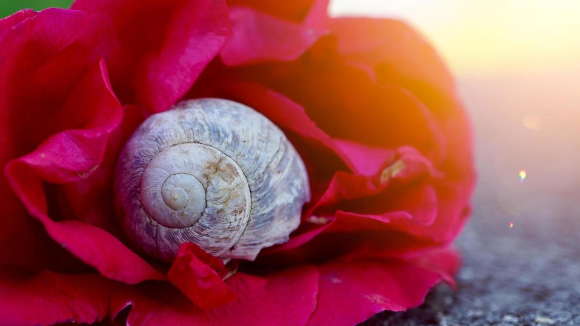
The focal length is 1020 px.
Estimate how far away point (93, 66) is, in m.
0.165
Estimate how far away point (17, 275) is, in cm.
16.1
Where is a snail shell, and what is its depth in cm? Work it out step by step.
Location: (210, 181)
Opposite edges: (116, 179), (308, 182)
Size in pixels = √((308 − 116)² + (182 − 179)²) = 192 px
Actual size ≈ 3.1 cm
Depth = focal length × actual size / size in pixels = 1020 × 3.1 / 192 = 16.5 cm
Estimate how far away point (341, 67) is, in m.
0.180
